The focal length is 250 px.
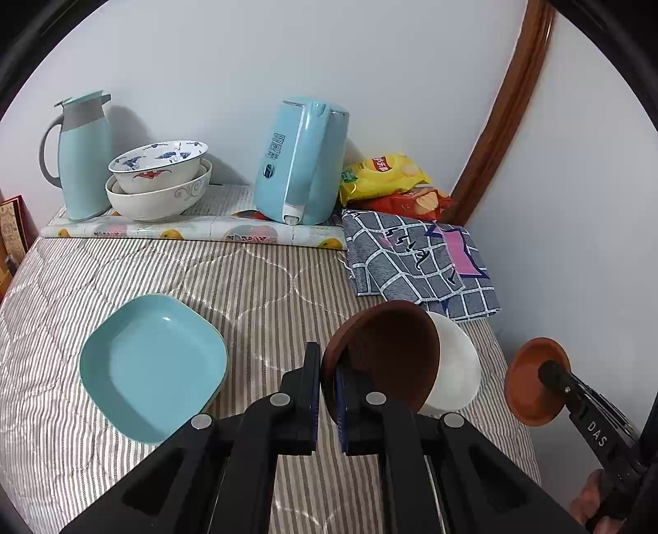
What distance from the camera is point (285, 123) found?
308 millimetres

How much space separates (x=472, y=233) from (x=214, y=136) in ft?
2.120

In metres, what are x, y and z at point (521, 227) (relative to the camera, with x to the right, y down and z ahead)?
(0.431, -0.128, 0.420)

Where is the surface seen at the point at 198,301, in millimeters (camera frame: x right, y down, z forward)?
(-155, 19, 283)

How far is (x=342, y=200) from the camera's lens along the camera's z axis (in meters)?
0.437

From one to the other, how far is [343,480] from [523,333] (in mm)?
470

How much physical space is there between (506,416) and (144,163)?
75.0 centimetres

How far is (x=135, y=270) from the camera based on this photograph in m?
0.281

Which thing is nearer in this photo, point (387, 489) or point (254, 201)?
point (387, 489)

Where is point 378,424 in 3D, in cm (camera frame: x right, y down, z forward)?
(1.6, 4.3, 6.8)

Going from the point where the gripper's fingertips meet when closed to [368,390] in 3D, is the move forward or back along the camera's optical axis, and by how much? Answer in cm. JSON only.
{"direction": "back", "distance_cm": 4.7}

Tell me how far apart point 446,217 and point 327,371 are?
0.656 m

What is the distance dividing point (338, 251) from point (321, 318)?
135 millimetres

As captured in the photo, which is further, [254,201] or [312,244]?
[254,201]

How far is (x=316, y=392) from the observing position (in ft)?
0.274

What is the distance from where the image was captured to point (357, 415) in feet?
0.235

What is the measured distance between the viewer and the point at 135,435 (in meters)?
0.138

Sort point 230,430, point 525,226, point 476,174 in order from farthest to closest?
1. point 476,174
2. point 525,226
3. point 230,430

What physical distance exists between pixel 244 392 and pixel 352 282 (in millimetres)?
212

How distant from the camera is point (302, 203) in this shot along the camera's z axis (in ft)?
1.152

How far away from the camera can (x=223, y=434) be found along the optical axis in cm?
6.3

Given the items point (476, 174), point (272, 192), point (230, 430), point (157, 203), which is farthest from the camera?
point (476, 174)

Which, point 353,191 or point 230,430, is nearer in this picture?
point 230,430

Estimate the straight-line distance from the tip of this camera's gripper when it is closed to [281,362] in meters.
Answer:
0.147

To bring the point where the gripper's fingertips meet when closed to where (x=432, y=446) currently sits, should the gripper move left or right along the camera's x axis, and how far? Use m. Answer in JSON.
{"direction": "right", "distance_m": 0.033}

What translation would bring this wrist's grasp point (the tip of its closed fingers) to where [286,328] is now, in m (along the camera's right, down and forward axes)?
(-0.044, 0.016, 0.161)

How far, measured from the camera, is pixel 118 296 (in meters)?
0.249
